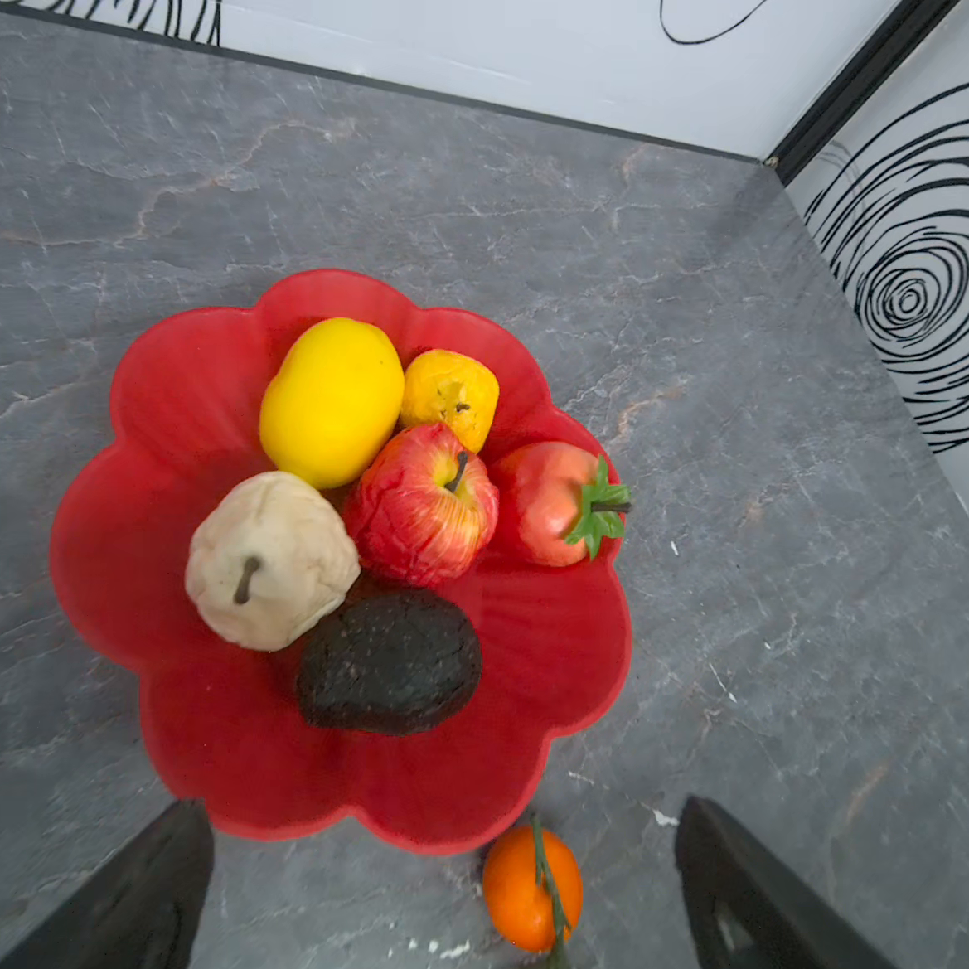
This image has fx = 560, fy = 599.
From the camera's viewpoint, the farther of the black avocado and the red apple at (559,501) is the red apple.
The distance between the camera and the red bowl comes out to 0.21 metres.
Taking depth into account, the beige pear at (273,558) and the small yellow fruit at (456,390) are 0.12 metres apart.
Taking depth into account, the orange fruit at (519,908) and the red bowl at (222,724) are 0.14 metres apart.
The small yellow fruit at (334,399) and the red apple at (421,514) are 0.06 metres apart.
